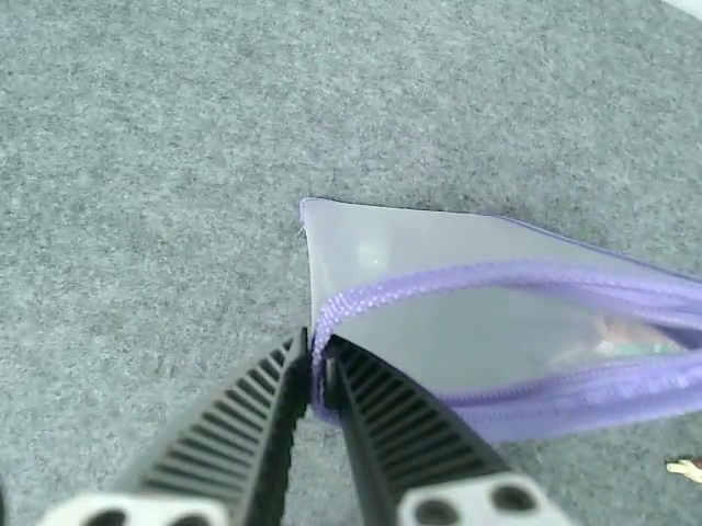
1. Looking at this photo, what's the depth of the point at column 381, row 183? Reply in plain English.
Roughly 30.1 centimetres.
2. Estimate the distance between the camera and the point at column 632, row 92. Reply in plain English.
About 31.9 centimetres.
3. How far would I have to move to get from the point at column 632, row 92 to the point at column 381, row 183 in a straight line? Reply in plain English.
My estimate is 17.3 centimetres.
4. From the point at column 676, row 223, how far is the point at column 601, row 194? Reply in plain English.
It comes to 5.3 centimetres.
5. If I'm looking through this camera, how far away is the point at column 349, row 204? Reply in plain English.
It's about 29.5 centimetres away.
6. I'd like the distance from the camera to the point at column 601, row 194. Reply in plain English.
Estimated at 31.8 centimetres.
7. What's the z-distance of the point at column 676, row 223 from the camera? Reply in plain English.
The camera is 32.1 centimetres from the point at column 676, row 223.
